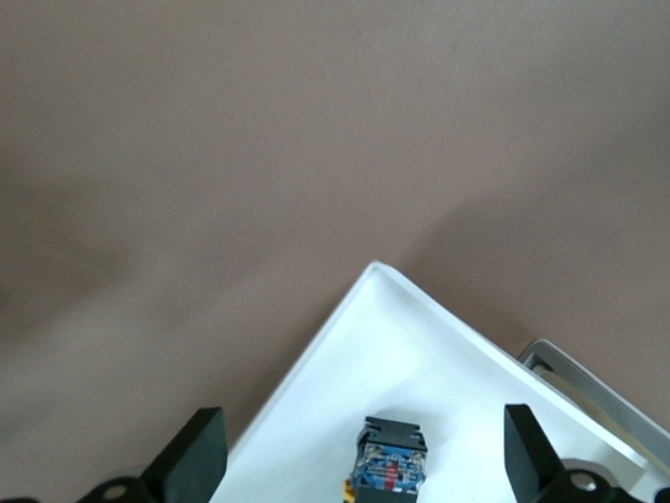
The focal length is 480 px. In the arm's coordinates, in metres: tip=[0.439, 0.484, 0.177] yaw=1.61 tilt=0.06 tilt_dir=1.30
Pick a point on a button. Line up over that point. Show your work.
Button: at (390, 470)
Where the gripper would land: (363, 324)
Offset right in the image ≈ 0.013 m
Offset up in the image ≈ -0.074 m
Image right, in the arm's axes = (cos(yaw), sin(yaw)) = (cos(1.61), sin(1.61)) = (-0.039, 0.999)
Image up, in the arm's axes = (-sin(yaw), cos(yaw)) = (-0.999, -0.039)
Move = offset right × image right + offset up × image up = 0.013 × (-0.039, 0.999) + (-0.074) × (-0.999, -0.039) = (0.073, 0.016) m
Goal = tip + move = (0.439, 0.484) + (0.073, 0.016) = (0.512, 0.500) m
Length of the move = √(0.073² + 0.016²) = 0.075 m
Lined up before moving (within 0.02 m)? 0.075 ≥ 0.02, so no
